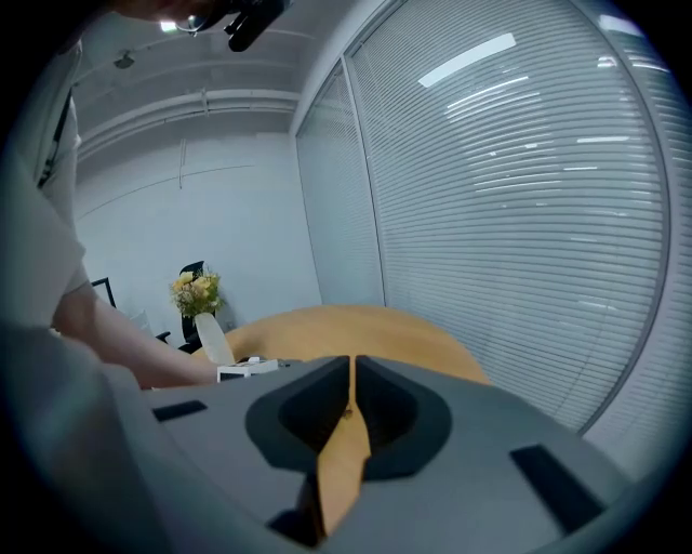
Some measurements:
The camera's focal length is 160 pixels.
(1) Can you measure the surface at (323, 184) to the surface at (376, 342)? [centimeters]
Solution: 123.8 centimetres.
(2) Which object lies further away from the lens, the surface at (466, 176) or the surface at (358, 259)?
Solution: The surface at (358, 259).
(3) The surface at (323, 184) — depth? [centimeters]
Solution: 123.1 centimetres.
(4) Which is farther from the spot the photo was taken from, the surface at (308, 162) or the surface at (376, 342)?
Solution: The surface at (308, 162).
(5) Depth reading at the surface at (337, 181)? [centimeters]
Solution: 105.4 centimetres.
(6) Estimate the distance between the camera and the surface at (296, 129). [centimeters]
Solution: 139.5 centimetres.
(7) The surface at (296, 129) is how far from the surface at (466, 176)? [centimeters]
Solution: 187.2 centimetres.
